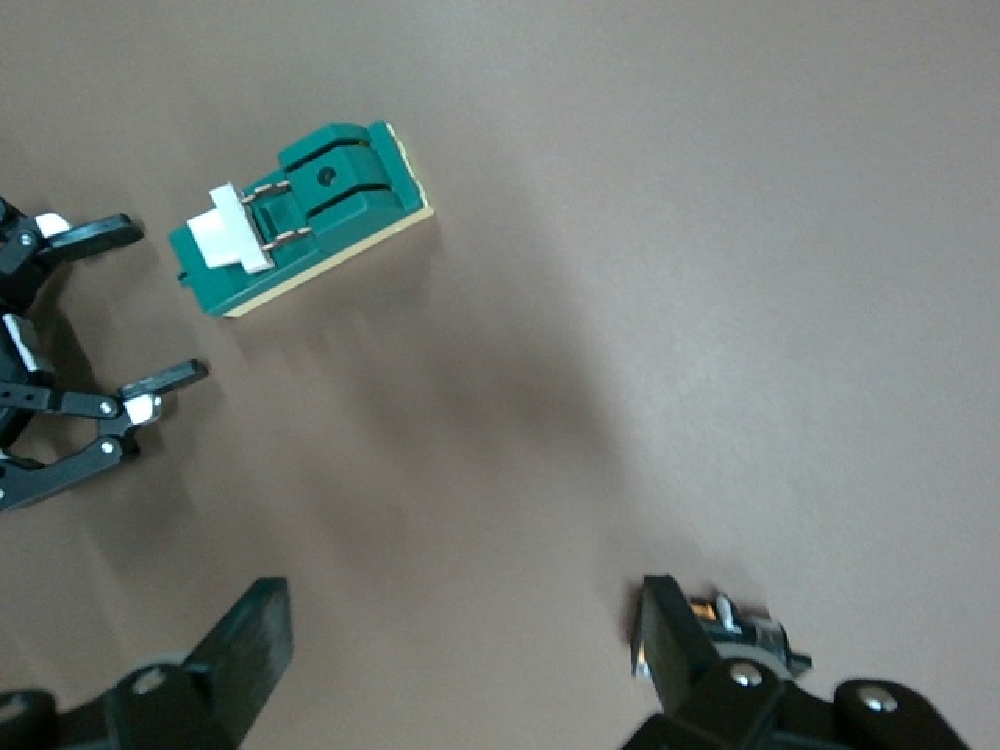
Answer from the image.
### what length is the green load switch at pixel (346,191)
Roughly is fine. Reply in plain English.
close to 5 inches

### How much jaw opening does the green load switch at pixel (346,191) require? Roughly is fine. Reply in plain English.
Somewhere near 2 inches.

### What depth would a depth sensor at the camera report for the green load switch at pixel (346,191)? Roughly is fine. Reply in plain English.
About 10 inches from the camera.

